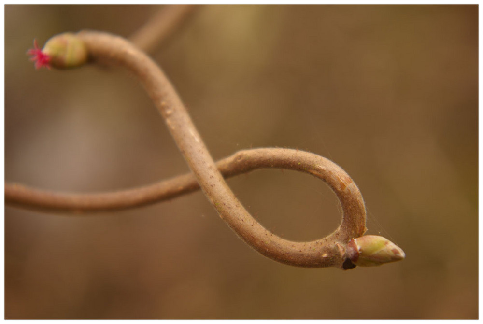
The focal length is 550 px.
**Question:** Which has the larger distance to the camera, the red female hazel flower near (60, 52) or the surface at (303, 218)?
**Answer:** surface at (303, 218)

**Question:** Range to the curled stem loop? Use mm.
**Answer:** 64

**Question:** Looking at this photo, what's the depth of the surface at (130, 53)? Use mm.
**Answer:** 76

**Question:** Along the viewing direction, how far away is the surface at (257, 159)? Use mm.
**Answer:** 63

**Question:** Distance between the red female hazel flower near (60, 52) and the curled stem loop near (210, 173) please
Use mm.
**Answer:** 29

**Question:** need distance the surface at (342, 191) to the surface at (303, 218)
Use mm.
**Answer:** 45

